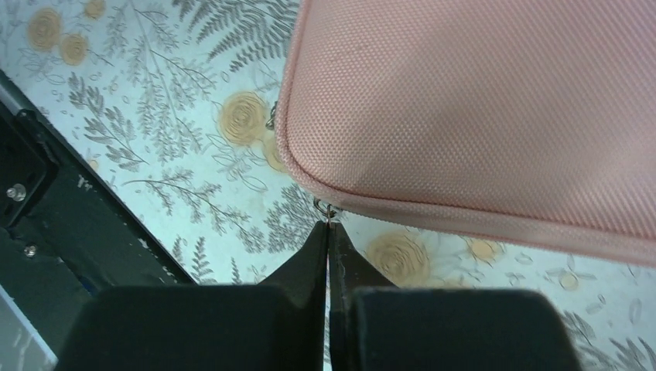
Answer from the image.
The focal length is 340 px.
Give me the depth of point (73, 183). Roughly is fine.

around 274 mm

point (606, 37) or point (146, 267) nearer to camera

point (606, 37)

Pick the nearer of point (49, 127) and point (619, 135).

point (619, 135)

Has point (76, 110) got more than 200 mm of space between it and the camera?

yes

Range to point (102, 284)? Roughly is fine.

around 263 mm

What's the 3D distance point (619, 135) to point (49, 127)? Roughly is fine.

around 380 mm

